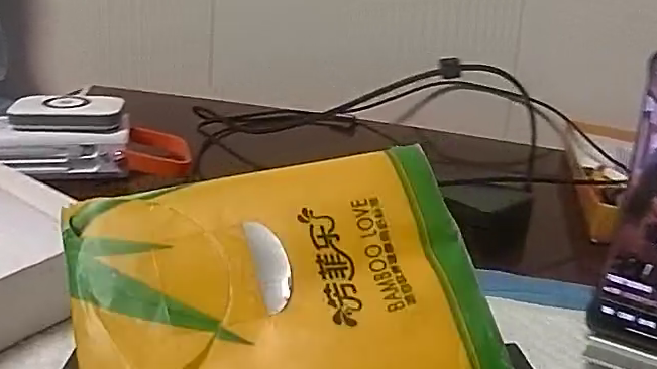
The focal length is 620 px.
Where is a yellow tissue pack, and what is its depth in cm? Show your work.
Position in the image: (301, 309)
Opposite edges: (76, 347), (475, 280)
Apparent size = √((475 - 76)² + (347 - 280)²) = 405 px
Real size ≈ 7.1 cm
Depth = focal length × real size / apparent size = 620 × 7.1 / 405 = 10.9 cm
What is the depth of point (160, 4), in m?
0.819
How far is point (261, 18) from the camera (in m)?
0.782
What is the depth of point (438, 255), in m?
0.110
